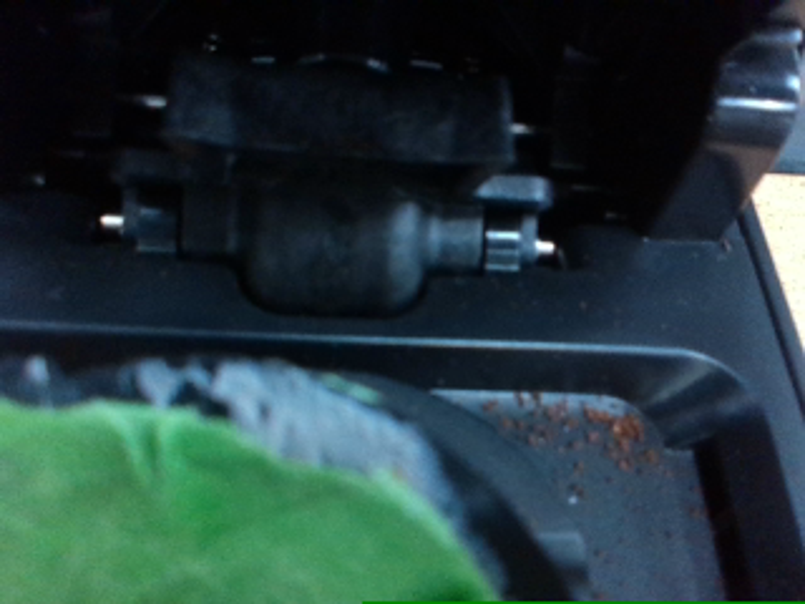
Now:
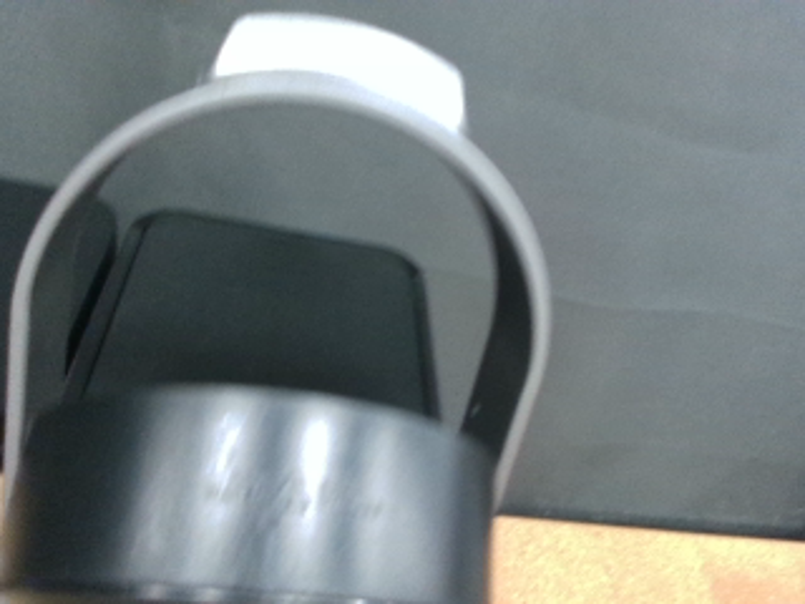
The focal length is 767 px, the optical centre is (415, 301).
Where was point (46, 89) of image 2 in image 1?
out of view
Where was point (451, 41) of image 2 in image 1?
out of view
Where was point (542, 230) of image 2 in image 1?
out of view
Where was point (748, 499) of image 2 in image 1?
out of view
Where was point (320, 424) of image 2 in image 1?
moved
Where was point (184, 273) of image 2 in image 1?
out of view
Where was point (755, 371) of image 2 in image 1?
out of view
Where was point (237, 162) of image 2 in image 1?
out of view
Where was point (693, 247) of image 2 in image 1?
out of view
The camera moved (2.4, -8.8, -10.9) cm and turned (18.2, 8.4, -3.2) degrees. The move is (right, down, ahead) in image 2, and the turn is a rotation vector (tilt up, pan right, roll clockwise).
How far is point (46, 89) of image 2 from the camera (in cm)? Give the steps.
Same point in image 1: out of view, so can't triangulate
Depth by eye: about 42.3 cm
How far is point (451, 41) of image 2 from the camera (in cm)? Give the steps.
Same point in image 1: out of view, so can't triangulate
Depth by eye: about 44.7 cm
